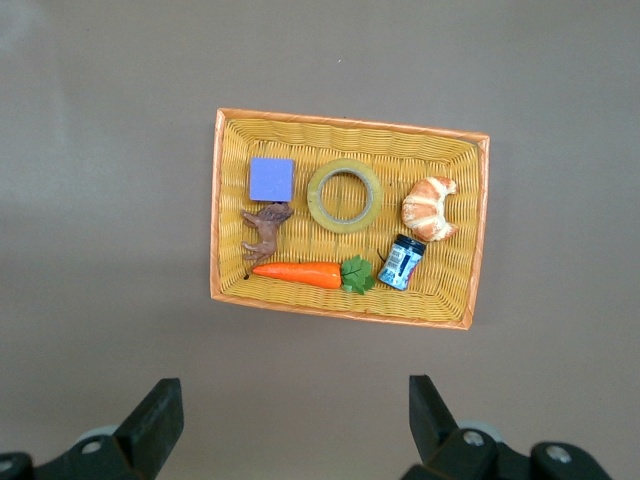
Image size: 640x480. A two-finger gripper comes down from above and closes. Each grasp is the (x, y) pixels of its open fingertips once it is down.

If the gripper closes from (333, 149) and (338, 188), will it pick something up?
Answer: Yes

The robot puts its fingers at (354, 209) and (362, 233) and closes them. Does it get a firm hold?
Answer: Yes

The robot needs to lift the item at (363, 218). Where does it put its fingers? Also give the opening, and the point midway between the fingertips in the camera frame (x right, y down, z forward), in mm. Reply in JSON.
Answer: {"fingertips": [[358, 200], [385, 209]], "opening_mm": 44, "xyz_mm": [78, -57, 608]}

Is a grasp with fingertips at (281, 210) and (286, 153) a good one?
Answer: Yes

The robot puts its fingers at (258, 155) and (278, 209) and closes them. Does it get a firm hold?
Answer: Yes

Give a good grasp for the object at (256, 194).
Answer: [[247, 180], [301, 182]]

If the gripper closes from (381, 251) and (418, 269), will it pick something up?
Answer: Yes

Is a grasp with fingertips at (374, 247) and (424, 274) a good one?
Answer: Yes

